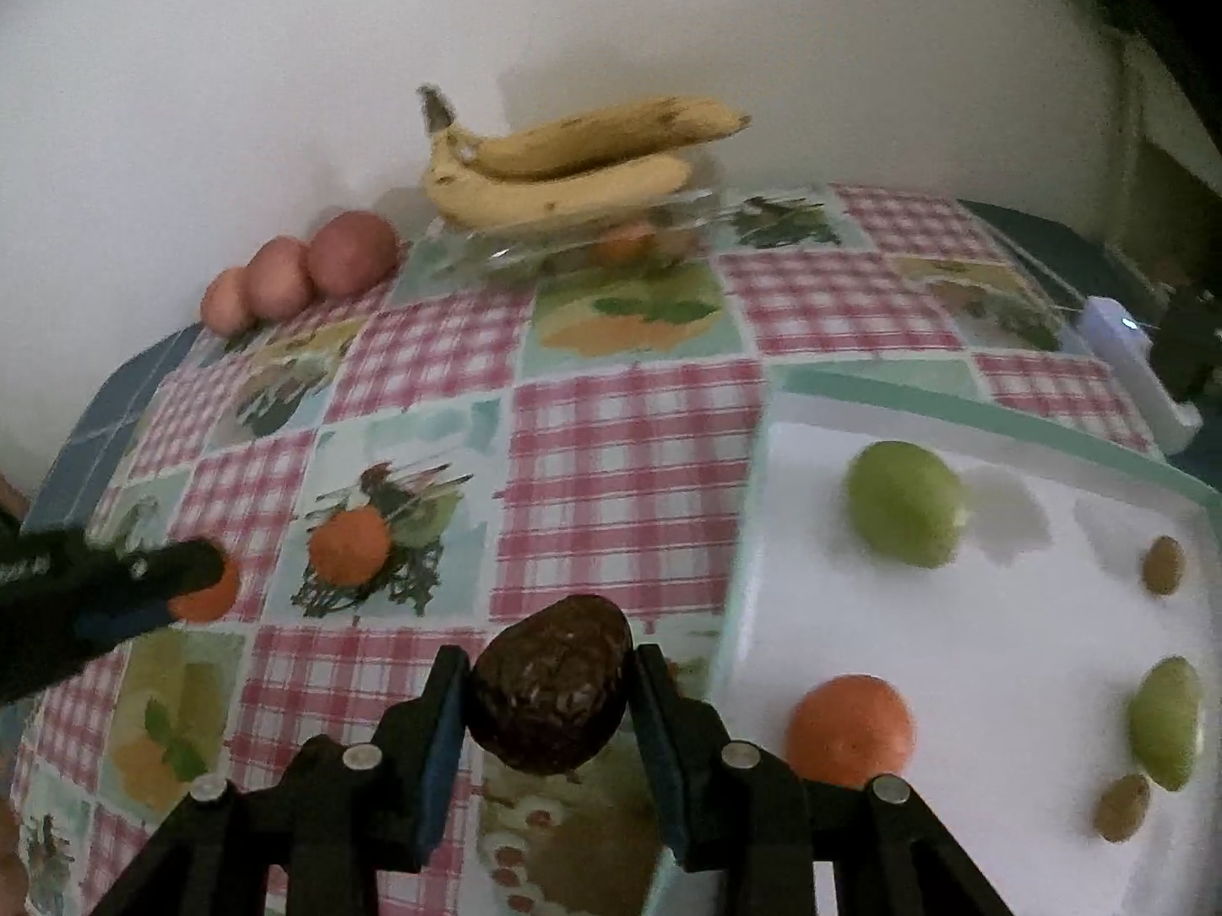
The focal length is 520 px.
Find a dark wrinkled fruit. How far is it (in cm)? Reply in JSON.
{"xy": [553, 695], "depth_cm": 10.2}
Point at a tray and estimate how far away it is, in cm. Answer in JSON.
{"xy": [969, 420], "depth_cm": 16.1}
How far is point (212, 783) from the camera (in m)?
0.064
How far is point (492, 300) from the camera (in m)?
0.318
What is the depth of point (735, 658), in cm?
16.1
